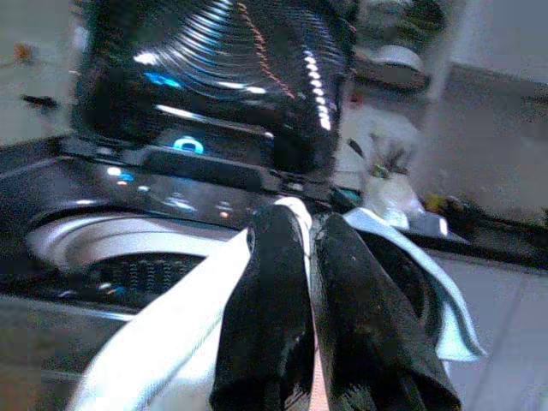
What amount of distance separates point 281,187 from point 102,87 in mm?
334

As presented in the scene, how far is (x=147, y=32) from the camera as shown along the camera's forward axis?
563 millimetres

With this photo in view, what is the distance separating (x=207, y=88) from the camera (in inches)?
22.80

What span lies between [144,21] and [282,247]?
24.15 inches

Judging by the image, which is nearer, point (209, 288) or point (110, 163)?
point (209, 288)

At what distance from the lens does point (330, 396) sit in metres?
0.065

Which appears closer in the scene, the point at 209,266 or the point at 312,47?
the point at 209,266

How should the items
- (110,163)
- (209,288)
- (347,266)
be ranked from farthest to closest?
(110,163) > (209,288) > (347,266)

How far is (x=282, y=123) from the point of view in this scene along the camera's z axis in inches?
24.04

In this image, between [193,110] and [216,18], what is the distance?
0.521 ft

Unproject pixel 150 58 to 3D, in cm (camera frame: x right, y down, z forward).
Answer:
(-20.2, -23.4, 56.3)

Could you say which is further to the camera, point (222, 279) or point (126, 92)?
point (126, 92)

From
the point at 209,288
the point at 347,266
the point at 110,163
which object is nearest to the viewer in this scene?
the point at 347,266

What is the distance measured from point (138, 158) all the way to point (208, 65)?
0.199 meters

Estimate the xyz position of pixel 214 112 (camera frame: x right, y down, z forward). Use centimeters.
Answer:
(-10.1, -15.1, 58.6)

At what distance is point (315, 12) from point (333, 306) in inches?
25.54

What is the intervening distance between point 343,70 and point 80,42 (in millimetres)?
447

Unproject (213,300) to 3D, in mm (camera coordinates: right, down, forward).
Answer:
(-16, 26, 92)

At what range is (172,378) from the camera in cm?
8.1

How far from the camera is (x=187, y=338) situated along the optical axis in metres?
0.085

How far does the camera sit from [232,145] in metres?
0.607

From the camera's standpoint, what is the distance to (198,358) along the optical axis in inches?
3.23

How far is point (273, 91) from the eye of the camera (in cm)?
59.5
